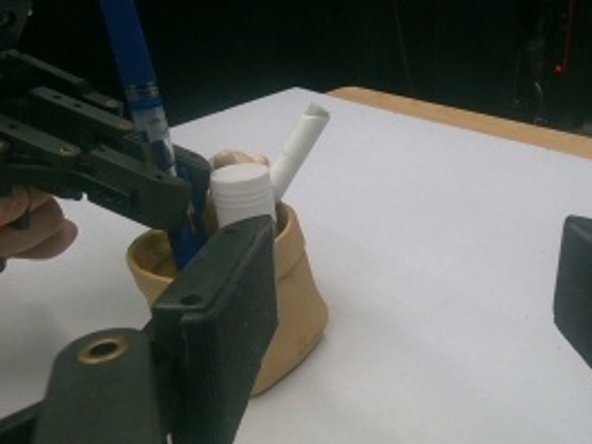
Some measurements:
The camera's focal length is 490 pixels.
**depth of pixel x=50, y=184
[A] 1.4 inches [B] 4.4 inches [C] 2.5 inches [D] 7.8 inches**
D

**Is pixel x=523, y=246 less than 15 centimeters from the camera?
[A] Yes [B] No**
B

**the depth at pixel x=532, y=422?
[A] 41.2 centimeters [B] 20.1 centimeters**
B

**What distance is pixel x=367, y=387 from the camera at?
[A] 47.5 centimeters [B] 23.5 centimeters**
B

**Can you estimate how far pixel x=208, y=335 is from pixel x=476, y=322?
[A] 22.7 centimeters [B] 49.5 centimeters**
A

